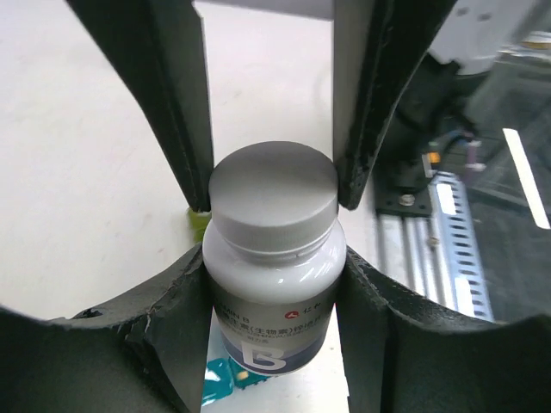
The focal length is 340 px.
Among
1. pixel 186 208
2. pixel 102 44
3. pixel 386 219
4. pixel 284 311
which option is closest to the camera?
pixel 102 44

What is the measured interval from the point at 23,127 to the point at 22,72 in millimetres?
95

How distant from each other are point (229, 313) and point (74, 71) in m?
0.458

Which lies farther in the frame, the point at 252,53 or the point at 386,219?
the point at 252,53

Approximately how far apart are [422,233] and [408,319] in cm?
34.3

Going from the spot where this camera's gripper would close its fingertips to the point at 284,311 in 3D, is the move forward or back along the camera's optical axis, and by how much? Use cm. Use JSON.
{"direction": "back", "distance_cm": 4.1}

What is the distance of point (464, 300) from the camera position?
1.139 feet

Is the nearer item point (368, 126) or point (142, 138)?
point (368, 126)

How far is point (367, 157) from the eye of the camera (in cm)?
8.4

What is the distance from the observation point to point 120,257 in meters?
0.326

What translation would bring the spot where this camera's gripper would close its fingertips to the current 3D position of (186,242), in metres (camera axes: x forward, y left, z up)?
(0.192, 0.091, -0.015)

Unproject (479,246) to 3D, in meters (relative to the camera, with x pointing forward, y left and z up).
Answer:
(0.381, -0.232, -0.042)

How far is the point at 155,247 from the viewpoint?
1.099ft

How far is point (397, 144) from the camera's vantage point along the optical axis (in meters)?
0.390

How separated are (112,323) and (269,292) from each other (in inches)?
1.97

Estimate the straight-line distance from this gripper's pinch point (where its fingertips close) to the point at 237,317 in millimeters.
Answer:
40

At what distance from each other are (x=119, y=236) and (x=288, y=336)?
0.271 m

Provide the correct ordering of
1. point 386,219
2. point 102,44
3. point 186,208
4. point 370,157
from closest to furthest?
point 102,44 < point 370,157 < point 186,208 < point 386,219

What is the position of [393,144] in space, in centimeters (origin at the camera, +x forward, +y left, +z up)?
(39.5, -13.7, 7.6)

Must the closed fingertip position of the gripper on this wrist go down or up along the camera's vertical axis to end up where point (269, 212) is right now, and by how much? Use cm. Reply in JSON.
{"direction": "up", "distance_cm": 1.7}

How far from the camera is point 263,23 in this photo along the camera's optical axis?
534mm

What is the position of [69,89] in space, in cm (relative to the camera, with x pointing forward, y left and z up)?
(42.1, 26.1, 15.3)

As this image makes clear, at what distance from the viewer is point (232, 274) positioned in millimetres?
105

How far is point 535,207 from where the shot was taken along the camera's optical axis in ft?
1.376

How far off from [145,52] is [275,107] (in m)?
0.400

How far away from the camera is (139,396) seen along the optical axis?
0.071m

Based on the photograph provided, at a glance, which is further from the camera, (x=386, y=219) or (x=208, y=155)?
(x=386, y=219)
